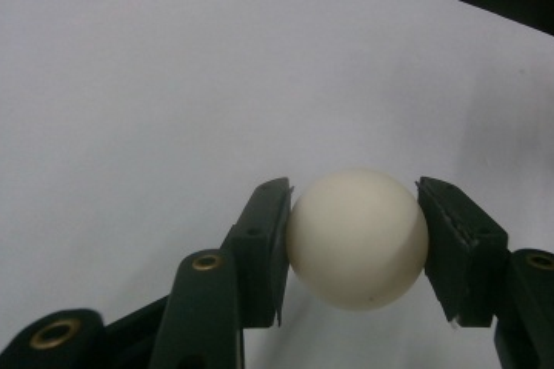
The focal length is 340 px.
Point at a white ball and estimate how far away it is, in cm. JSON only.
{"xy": [356, 239], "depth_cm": 6.9}
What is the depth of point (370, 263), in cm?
6.9
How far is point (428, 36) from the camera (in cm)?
28.0
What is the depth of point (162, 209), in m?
0.15
